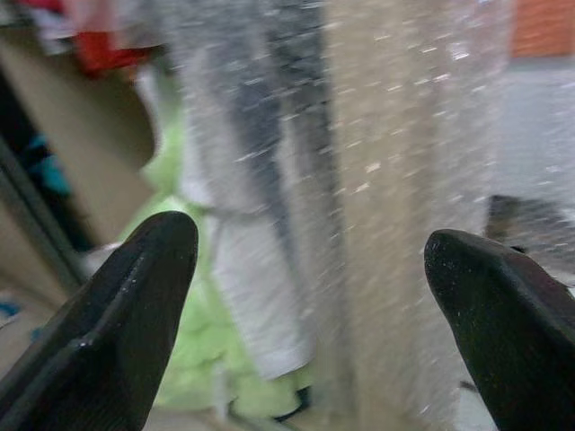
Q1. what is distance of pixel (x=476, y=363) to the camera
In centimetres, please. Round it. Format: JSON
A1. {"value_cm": 8}

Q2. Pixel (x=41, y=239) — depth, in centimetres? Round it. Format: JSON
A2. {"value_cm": 90}

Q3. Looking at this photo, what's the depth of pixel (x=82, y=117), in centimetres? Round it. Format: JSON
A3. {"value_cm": 89}

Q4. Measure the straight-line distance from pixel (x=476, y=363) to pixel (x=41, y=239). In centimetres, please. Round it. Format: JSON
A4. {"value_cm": 105}

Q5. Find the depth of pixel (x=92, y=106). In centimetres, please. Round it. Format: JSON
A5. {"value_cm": 90}

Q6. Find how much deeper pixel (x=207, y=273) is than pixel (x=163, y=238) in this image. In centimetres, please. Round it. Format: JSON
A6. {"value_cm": 50}

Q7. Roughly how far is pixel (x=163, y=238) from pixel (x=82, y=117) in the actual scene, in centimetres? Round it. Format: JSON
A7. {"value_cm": 97}

